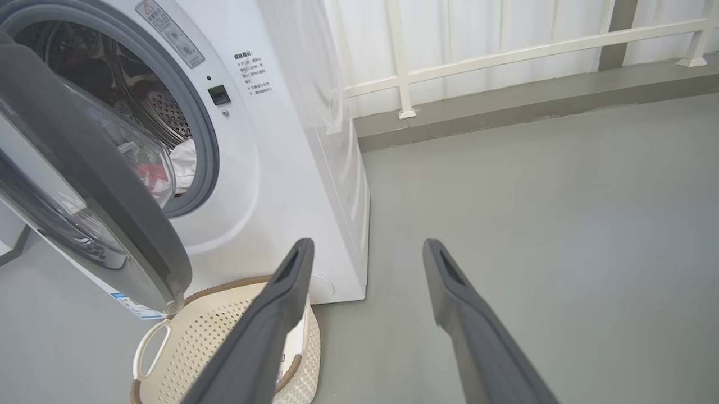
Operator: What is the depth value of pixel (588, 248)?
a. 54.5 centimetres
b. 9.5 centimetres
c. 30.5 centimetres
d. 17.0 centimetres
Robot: a
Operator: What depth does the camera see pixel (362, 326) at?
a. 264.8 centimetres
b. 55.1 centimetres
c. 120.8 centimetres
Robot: b
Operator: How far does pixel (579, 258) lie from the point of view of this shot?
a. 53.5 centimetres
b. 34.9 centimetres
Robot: a
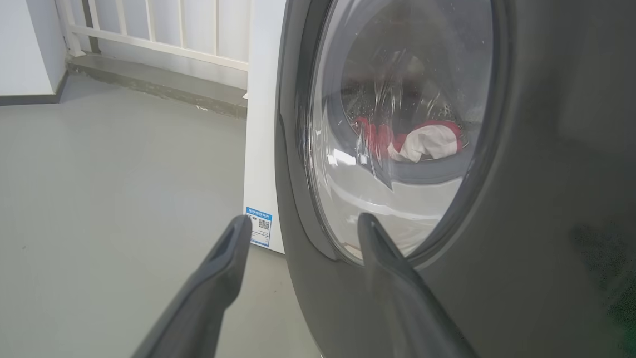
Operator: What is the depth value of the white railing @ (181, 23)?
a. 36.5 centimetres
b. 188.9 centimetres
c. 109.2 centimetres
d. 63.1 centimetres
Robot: c
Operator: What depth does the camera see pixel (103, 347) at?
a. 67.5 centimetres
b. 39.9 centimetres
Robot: b
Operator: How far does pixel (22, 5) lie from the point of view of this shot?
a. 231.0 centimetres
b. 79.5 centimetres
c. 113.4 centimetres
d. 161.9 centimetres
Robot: b
